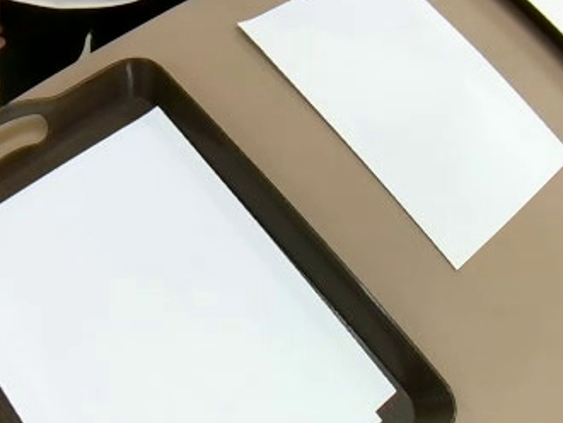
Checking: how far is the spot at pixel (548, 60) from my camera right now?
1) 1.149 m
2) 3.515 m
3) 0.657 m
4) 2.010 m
3
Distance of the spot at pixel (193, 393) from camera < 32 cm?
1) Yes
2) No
2
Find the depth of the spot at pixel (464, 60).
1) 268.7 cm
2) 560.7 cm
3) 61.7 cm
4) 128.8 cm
3
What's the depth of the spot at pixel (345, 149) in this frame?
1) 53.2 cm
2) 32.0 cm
1
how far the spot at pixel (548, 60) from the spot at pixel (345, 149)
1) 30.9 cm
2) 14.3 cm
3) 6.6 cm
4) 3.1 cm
1
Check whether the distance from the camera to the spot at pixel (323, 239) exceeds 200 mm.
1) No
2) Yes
2
